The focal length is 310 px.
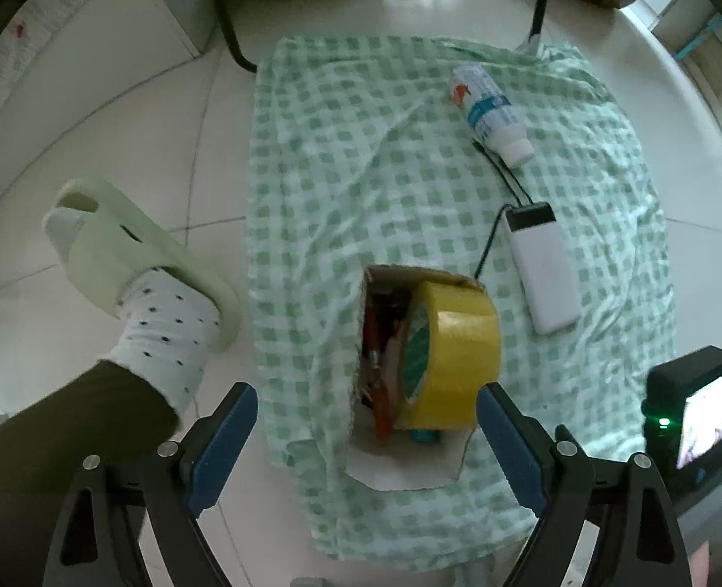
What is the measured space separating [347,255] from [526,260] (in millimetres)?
194

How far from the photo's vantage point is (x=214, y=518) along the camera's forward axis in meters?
0.311

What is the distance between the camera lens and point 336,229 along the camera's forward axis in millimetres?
320

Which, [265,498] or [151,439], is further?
[265,498]

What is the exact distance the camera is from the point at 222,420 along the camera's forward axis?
0.088m

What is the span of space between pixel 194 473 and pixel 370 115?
1.242 ft

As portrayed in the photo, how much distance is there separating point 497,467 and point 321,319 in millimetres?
270

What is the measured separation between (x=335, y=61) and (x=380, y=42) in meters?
0.067

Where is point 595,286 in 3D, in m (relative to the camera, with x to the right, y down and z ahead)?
(0.291, -0.011, 0.297)

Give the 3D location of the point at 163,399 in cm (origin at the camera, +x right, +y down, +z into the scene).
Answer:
(-14.5, 7.6, 18.0)

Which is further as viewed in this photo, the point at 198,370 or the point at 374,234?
the point at 374,234

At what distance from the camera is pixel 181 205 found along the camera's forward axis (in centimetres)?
34.2

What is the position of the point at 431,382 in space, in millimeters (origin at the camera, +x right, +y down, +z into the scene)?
(43, 55, 179)

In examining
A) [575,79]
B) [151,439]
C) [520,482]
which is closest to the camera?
[520,482]

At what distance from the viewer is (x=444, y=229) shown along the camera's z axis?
0.317 metres

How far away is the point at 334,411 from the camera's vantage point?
0.306 m

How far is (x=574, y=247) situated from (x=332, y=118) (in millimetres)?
336

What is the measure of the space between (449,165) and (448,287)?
0.184 m

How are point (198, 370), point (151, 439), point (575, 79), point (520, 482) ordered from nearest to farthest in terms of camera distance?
1. point (520, 482)
2. point (151, 439)
3. point (198, 370)
4. point (575, 79)

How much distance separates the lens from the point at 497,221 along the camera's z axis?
31.5 centimetres

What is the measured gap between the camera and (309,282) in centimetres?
31.9

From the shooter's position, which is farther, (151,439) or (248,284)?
(248,284)

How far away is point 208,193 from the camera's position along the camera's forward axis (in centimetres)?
34.1
